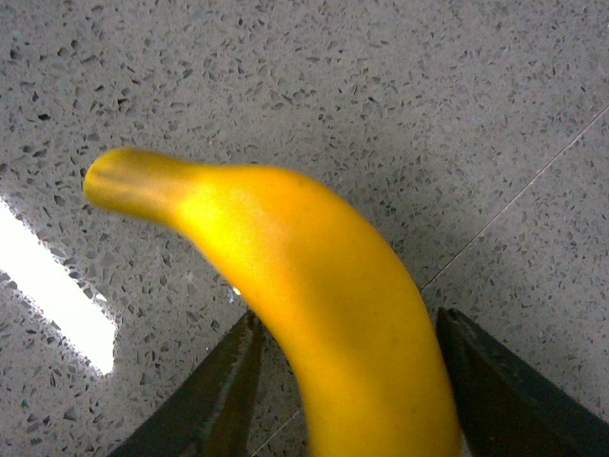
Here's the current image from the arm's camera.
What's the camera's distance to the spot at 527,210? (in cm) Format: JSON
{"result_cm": 13.8}
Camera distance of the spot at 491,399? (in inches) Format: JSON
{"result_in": 3.0}
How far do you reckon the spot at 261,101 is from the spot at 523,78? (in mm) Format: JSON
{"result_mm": 101}
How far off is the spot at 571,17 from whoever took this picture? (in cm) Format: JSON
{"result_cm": 15.0}
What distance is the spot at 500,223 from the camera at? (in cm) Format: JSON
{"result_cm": 13.5}
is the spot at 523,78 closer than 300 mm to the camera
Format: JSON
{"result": true}
